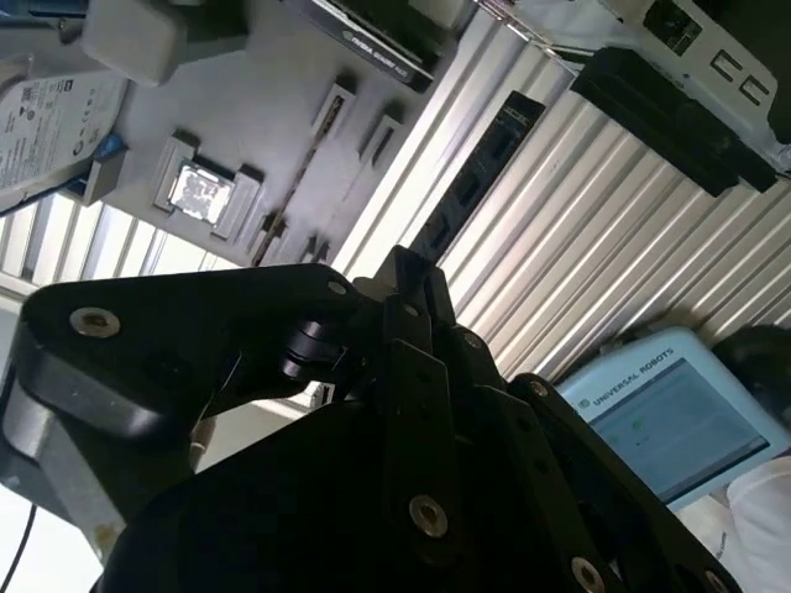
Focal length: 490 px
Input: Set the gripper width for the square silver processor: how wide is it?
(A) 12.4 cm
(B) 23.2 cm
(C) 6.7 cm
(D) 3.6 cm
Output: (D)
